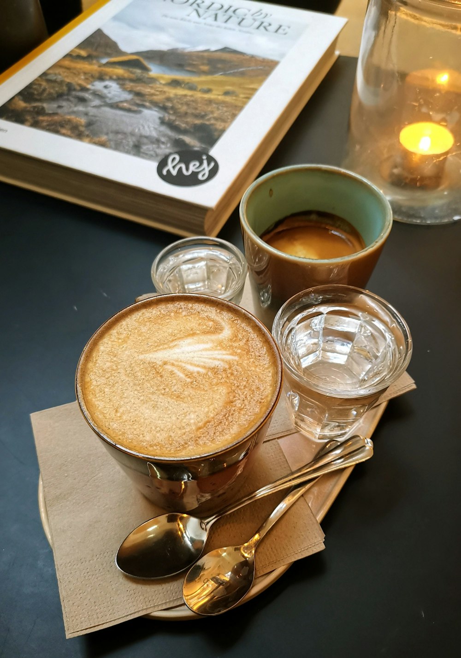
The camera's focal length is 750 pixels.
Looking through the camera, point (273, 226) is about 40 centimeters away.
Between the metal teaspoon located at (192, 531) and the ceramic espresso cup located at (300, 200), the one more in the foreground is the metal teaspoon.
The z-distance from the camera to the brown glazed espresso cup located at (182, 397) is 31 centimeters.
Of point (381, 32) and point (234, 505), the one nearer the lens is point (234, 505).
